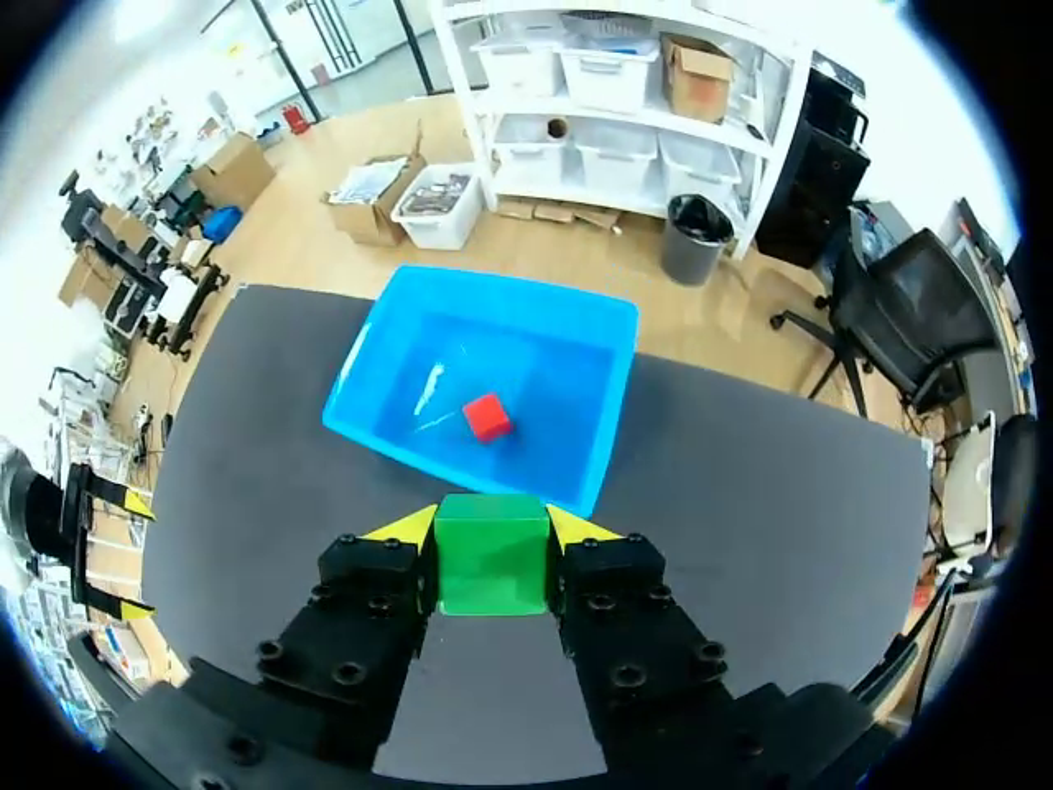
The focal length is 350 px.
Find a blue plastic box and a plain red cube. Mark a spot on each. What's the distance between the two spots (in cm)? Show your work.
Blue plastic box: pixel (448, 336), depth ≈ 34.9 cm
Plain red cube: pixel (487, 418), depth ≈ 27.9 cm
Difference across the image ≈ 8.8 cm
Depth difference = 34.9 - 27.9 = 7.0 cm
Distance = √(difference across the image² + depth difference²) = √(8.8² + 7.0²) = 11.2 cm
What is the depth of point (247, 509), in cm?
31.1
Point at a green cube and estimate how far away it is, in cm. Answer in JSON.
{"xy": [491, 539], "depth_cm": 9.5}
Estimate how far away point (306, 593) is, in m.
0.268
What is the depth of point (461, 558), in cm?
9.4
